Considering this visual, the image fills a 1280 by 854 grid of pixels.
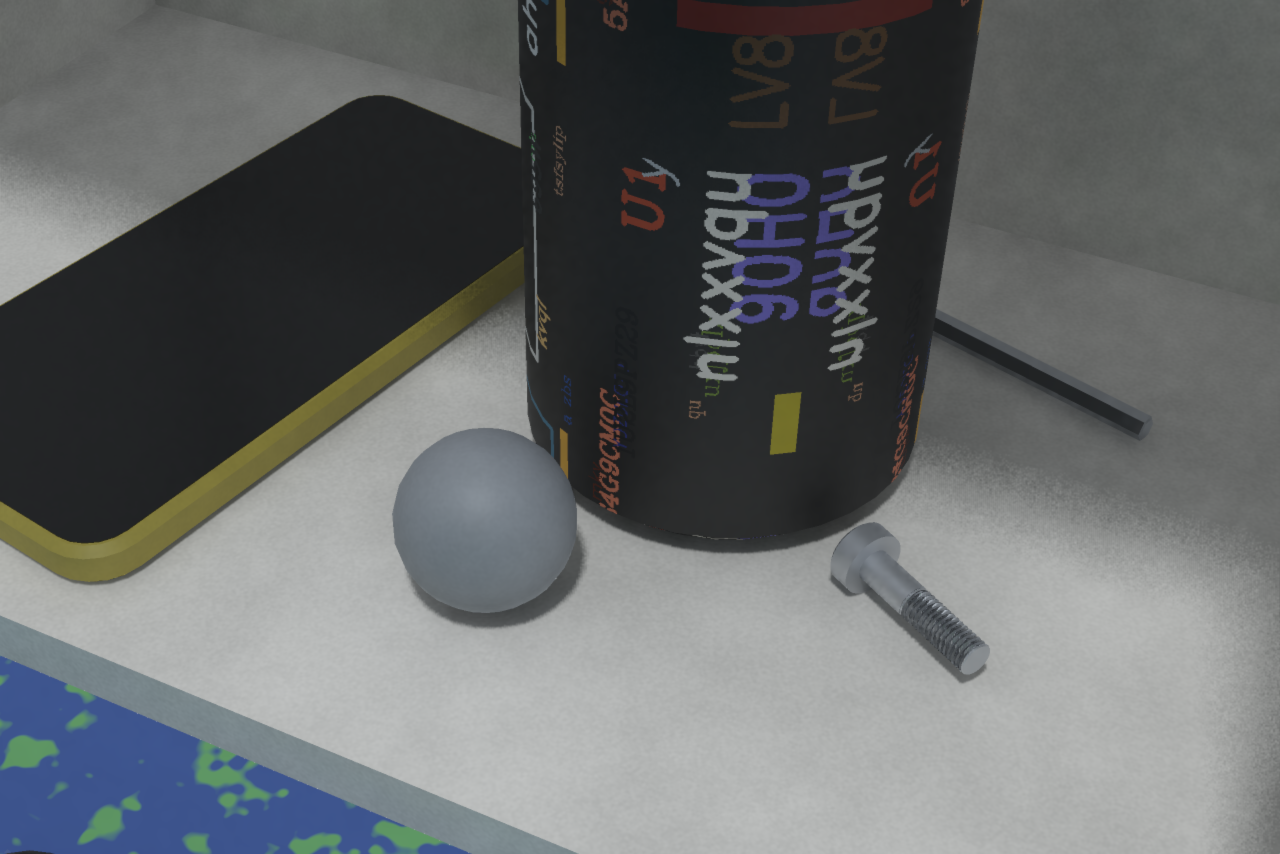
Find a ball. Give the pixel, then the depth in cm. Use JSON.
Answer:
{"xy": [484, 520], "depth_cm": 27.5}

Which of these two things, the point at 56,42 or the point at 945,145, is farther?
the point at 56,42

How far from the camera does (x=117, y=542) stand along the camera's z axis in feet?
0.96

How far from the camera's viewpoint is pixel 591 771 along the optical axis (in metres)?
0.27

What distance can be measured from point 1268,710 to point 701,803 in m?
0.09

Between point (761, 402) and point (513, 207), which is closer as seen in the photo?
point (761, 402)

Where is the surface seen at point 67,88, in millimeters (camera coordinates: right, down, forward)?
(-131, -77, 419)

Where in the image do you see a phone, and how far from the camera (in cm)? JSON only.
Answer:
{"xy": [243, 327], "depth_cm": 33.8}

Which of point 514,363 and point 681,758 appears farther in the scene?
point 514,363

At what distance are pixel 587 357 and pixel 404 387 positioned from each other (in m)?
0.06

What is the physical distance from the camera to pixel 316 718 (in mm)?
277

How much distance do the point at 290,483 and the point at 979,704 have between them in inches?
4.83

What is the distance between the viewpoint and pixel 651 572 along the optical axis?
30.2cm

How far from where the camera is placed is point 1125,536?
1.021ft

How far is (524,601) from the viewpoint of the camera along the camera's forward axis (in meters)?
0.29

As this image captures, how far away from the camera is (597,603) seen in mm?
296

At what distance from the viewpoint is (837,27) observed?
0.795 feet

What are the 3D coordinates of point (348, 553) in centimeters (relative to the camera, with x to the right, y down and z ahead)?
(-4.8, 2.1, 30.4)

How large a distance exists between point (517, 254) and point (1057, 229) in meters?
0.11
